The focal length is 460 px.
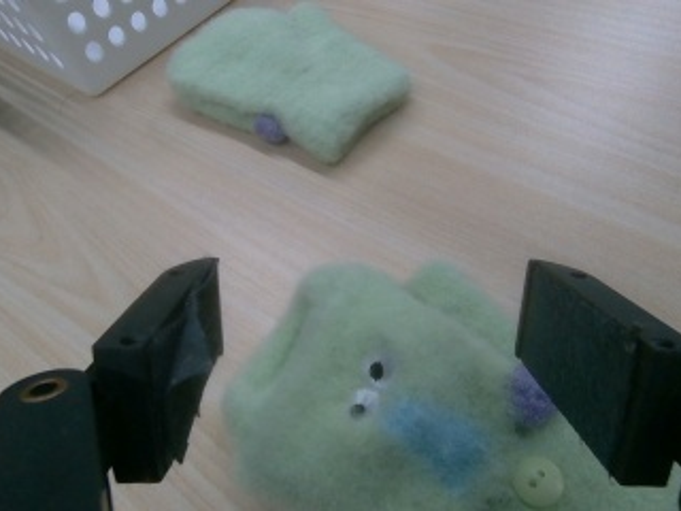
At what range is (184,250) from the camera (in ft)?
0.599

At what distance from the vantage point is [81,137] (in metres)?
0.230

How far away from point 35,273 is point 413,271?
0.152 metres

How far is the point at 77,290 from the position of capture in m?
0.178

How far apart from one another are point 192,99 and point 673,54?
0.222m

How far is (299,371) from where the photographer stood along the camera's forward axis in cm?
14.2

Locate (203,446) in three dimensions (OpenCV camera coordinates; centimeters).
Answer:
(-4.2, 5.8, 13.9)

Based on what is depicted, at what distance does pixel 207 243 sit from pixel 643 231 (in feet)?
0.523

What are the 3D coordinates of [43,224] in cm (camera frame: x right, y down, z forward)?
(-13.1, -1.4, 20.0)

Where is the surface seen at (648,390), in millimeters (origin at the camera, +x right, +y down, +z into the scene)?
(44, 19, 67)

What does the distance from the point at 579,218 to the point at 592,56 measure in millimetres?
98

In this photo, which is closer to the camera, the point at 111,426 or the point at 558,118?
the point at 111,426

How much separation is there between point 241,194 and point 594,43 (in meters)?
0.181

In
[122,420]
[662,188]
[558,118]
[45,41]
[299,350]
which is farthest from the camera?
[45,41]

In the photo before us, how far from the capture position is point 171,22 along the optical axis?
0.257 m

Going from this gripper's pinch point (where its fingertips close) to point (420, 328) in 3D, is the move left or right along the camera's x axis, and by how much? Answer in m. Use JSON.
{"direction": "right", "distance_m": 0.018}

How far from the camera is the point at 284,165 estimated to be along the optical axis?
20.2cm

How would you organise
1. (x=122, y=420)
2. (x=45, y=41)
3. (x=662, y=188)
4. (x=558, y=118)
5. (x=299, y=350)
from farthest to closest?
(x=45, y=41) → (x=558, y=118) → (x=662, y=188) → (x=299, y=350) → (x=122, y=420)

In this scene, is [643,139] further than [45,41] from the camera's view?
No

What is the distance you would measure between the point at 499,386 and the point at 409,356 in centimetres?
2.6

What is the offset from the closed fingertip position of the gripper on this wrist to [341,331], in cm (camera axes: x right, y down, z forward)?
(-0.5, 1.7, 2.9)

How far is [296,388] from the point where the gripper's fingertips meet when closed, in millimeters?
47

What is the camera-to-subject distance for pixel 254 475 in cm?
13.3

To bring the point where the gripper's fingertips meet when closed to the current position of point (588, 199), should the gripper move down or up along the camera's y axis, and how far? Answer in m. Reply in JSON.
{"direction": "up", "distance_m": 0.027}

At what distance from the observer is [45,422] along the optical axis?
2.21 inches

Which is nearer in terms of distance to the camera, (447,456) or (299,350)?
(447,456)

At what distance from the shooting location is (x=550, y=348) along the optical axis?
88 mm
